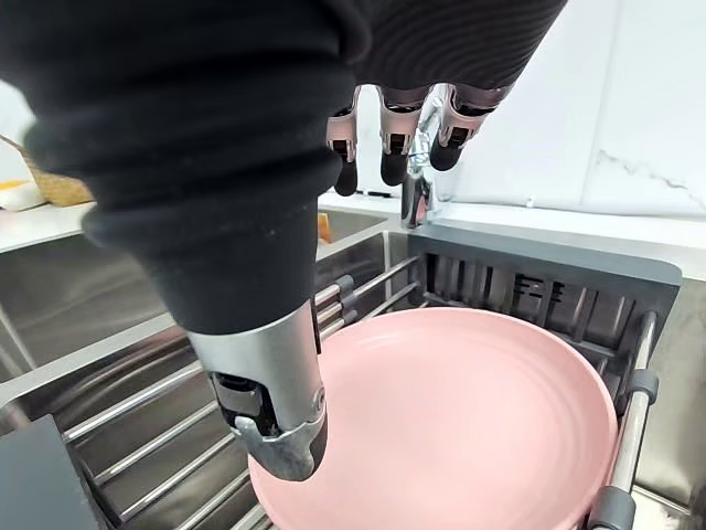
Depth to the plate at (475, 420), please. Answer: 21.8 centimeters
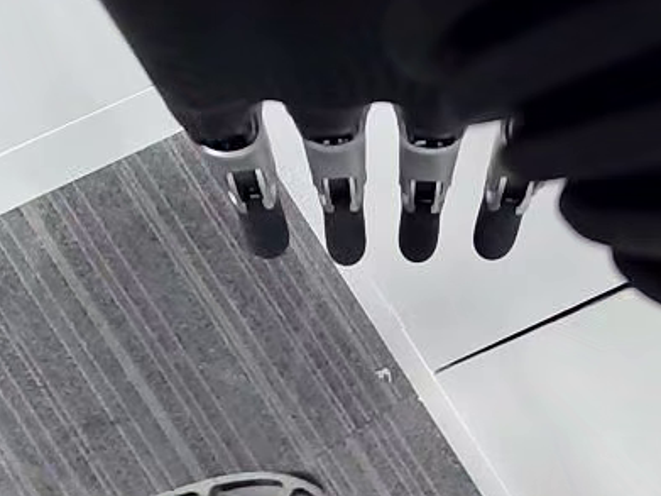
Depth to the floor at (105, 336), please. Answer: 61.1 centimeters
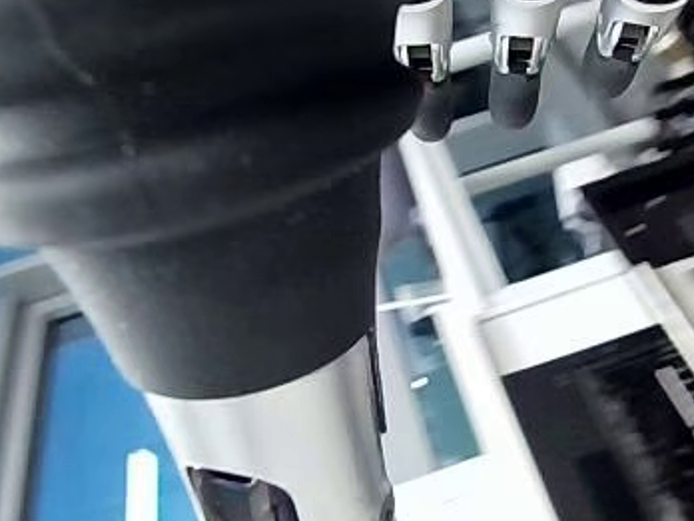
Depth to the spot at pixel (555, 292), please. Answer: 92.4 centimeters
